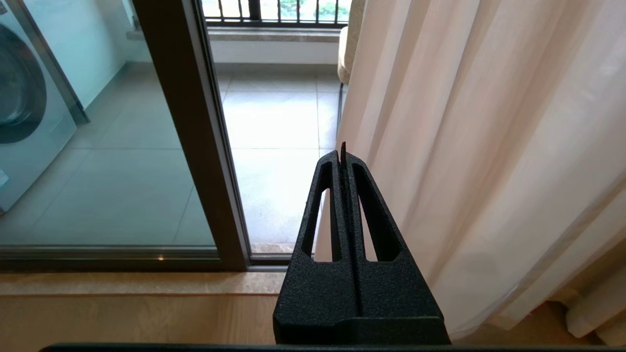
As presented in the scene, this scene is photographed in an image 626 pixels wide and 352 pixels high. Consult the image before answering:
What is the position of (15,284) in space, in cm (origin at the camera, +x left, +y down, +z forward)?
(105.4, 36.0, 111.8)

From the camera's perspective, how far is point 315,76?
2.23m

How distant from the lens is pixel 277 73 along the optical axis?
7.379ft

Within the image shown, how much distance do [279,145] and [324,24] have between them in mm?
1039

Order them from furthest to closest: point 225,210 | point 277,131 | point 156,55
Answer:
1. point 277,131
2. point 225,210
3. point 156,55

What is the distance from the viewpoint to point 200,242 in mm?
1050

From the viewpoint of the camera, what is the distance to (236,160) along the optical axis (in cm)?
160.3

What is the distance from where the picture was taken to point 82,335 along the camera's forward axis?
1.02 m

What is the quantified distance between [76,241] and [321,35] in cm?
184.8

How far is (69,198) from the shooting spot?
0.88 meters

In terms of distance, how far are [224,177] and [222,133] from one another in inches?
4.50

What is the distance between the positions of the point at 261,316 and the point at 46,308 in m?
0.75

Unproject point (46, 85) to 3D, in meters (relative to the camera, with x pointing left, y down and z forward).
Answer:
(0.528, -0.194, 0.623)

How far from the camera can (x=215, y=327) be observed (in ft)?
3.38

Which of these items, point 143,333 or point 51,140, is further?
point 143,333

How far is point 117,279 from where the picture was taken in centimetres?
111.8

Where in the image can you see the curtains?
(465, 147)
